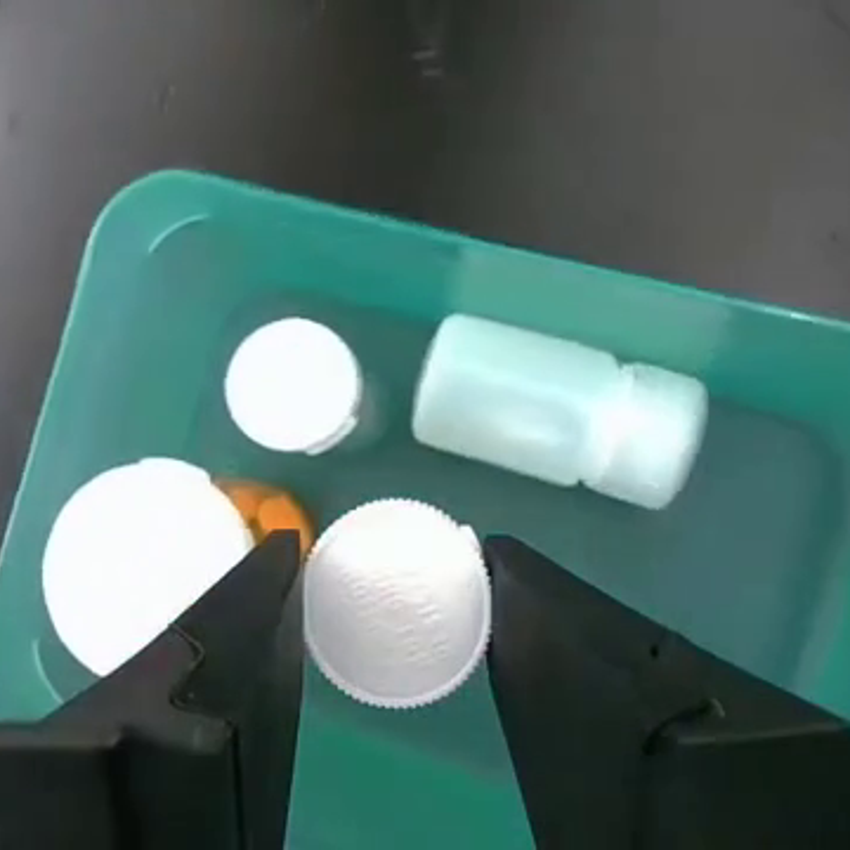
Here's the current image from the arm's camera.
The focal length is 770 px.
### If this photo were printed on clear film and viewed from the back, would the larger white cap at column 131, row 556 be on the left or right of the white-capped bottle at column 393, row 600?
right

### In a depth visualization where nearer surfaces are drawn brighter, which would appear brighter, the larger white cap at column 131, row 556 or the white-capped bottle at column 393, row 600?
the white-capped bottle

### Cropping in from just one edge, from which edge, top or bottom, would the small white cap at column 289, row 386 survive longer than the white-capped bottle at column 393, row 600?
bottom

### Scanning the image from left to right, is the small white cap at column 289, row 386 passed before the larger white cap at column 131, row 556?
no

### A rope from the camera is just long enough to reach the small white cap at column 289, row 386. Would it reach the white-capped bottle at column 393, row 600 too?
yes

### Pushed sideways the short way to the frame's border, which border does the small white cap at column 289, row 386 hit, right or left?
left

